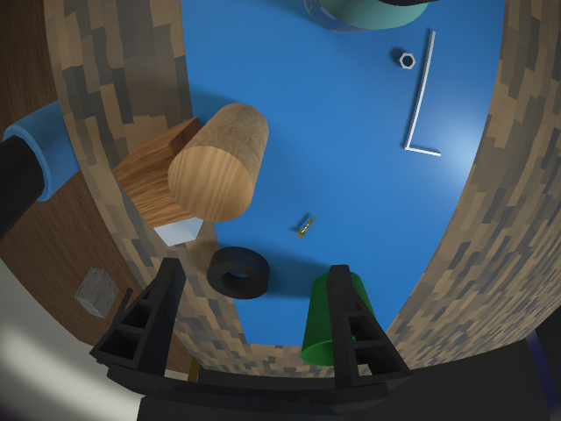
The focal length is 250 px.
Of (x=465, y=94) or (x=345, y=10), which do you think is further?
(x=465, y=94)

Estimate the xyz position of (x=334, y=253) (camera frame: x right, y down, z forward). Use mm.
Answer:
(49, 39, 226)

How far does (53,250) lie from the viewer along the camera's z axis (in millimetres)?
1785

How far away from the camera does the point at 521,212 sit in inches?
7.26

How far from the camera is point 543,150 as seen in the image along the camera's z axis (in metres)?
0.140

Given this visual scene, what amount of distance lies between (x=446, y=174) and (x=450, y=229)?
0.066 meters

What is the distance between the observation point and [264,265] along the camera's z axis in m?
0.229

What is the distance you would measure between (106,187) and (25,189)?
0.270 feet

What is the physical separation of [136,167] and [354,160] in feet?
0.458

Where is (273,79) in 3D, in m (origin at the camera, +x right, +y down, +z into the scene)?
(-0.004, -0.079, 0.139)

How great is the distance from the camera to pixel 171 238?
186 mm

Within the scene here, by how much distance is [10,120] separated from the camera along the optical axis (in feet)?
3.184

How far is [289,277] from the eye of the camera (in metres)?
0.251

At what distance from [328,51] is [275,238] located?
0.496 feet

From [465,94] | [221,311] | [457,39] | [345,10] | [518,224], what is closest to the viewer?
[345,10]

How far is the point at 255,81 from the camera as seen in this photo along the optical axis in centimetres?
14.0

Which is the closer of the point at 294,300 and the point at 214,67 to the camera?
the point at 214,67
